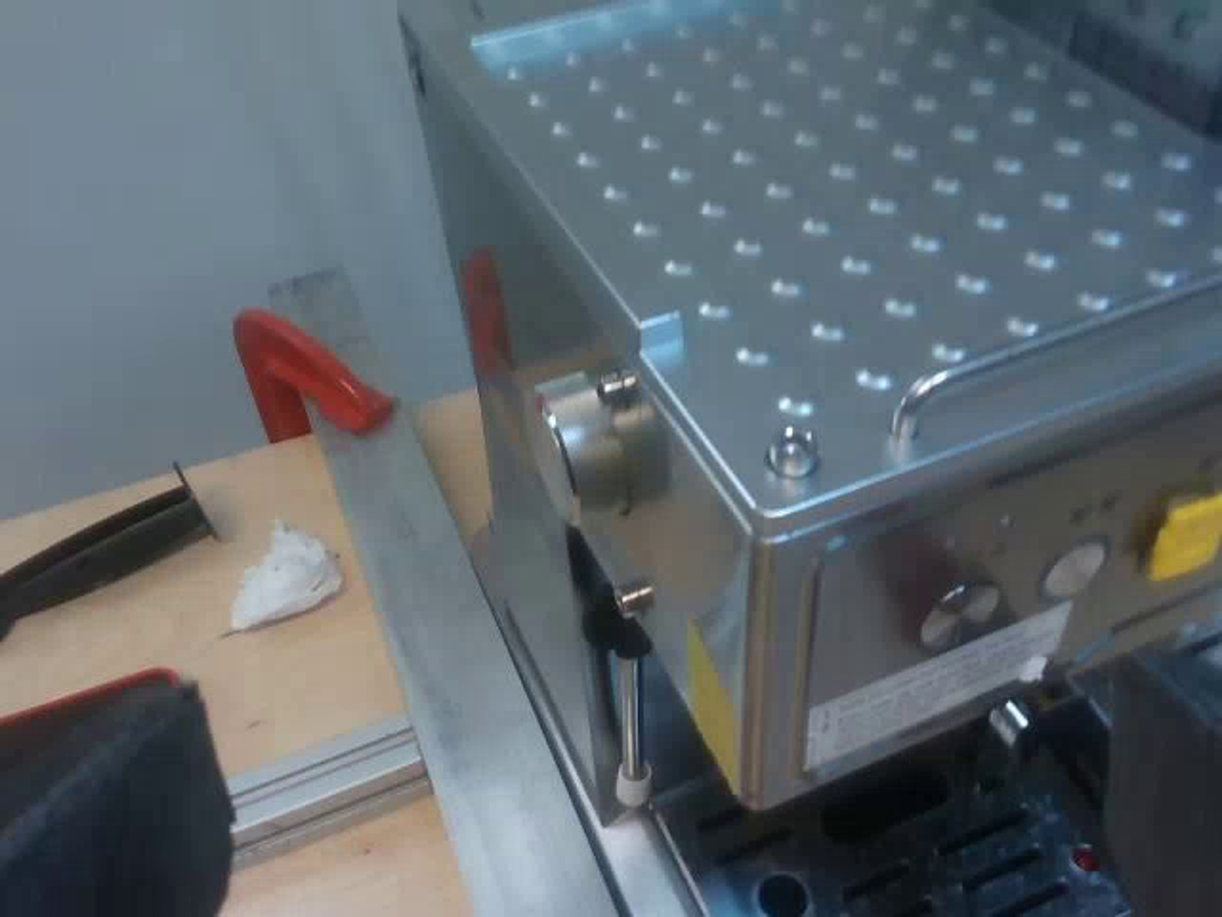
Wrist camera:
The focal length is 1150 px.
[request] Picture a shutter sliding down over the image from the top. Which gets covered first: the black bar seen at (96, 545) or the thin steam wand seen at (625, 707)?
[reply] the black bar
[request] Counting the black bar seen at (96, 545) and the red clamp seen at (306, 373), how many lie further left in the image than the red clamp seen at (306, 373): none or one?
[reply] one
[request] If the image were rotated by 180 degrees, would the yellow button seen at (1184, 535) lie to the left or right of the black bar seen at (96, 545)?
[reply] left
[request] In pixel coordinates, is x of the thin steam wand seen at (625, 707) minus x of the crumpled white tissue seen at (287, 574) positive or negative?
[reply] positive
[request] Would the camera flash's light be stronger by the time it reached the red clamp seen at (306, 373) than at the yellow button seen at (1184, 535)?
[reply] no
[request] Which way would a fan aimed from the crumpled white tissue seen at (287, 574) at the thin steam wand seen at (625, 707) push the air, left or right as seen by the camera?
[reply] right
